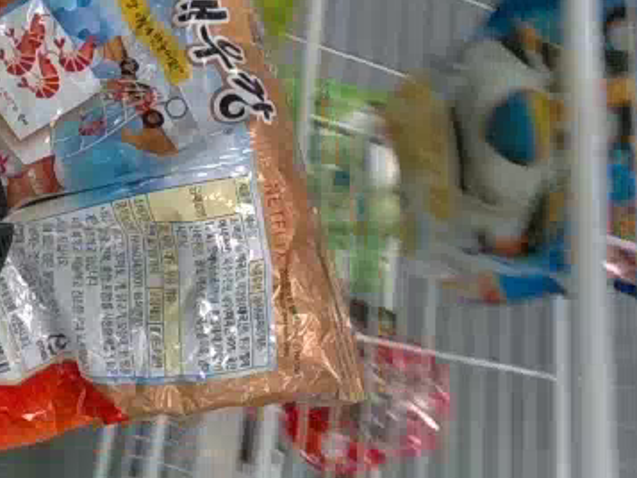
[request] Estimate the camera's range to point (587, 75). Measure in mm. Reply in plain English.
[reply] Point (587, 75) appears at a camera distance of 278 mm.
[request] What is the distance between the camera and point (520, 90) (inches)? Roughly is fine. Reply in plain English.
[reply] From the viewpoint of this photo, point (520, 90) is 19 in away.
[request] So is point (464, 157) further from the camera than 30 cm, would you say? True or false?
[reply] true
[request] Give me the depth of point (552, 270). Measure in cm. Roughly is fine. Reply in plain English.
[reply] Point (552, 270) has a depth from the camera of 47 cm.
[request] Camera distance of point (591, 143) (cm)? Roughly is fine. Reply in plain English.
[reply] Point (591, 143) lies at roughly 27 cm from the camera.
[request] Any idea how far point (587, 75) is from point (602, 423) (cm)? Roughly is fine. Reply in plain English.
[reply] Measured in 3D, the distance from point (587, 75) to point (602, 423) is 13 cm.
